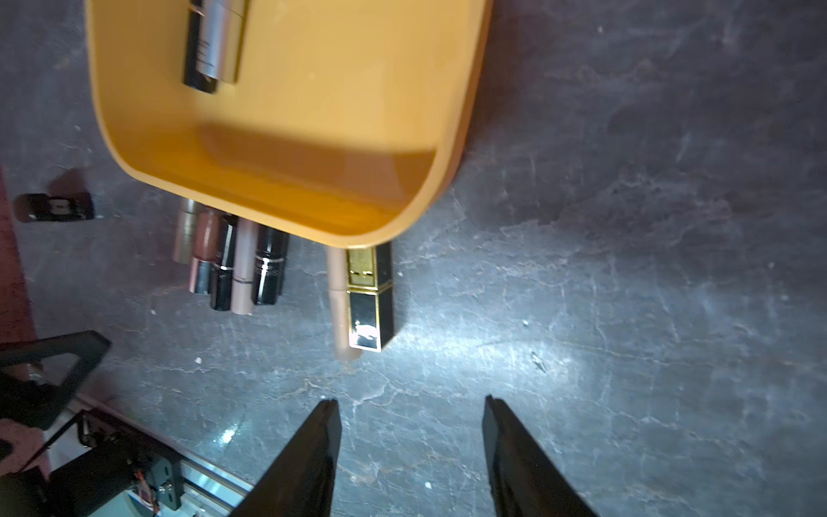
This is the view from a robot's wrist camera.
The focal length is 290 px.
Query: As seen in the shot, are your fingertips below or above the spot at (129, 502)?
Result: above
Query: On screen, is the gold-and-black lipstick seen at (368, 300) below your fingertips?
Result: no
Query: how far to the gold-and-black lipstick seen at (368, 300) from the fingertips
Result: roughly 9.5 centimetres
